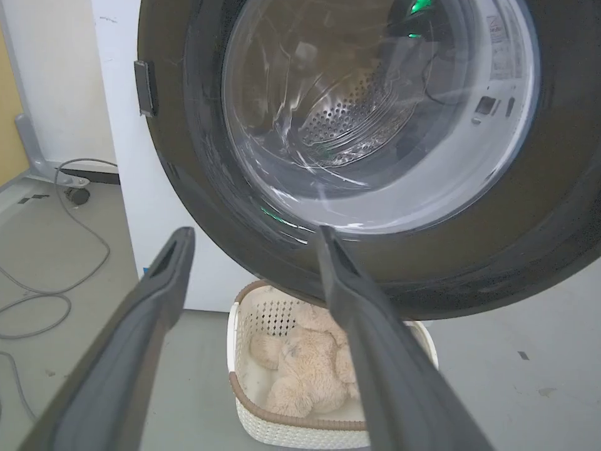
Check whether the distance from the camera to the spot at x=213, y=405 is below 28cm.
No
